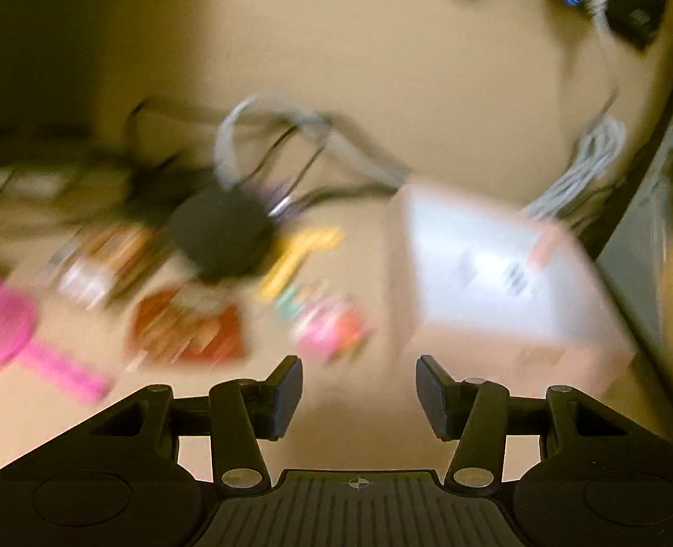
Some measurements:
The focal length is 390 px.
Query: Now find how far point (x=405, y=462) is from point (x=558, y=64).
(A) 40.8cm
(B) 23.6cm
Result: A
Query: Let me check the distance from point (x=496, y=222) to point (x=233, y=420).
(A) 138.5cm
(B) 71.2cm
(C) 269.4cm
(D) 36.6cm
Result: D
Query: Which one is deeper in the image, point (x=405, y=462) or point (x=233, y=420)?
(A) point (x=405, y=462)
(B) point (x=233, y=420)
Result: A
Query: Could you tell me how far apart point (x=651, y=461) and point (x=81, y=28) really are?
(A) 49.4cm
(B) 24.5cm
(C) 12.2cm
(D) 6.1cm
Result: A
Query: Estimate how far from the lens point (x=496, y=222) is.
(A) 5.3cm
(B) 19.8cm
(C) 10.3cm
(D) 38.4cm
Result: D
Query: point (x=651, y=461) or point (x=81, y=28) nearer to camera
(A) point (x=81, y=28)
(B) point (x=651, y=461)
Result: B
